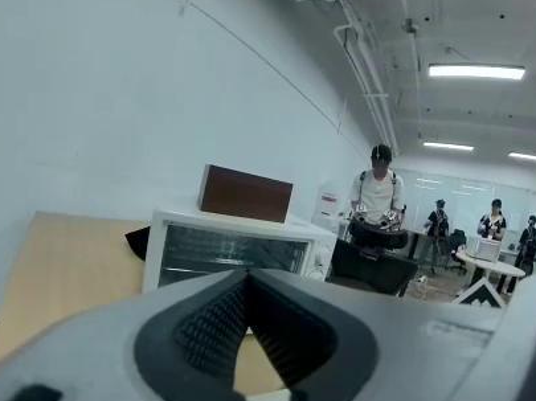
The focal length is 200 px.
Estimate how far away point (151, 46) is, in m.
0.969
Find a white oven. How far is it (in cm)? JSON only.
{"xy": [191, 244], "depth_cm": 58.9}
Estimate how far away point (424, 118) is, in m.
3.712
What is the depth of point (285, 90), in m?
1.820
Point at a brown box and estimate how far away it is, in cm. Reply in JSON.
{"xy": [229, 192], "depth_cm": 42.0}
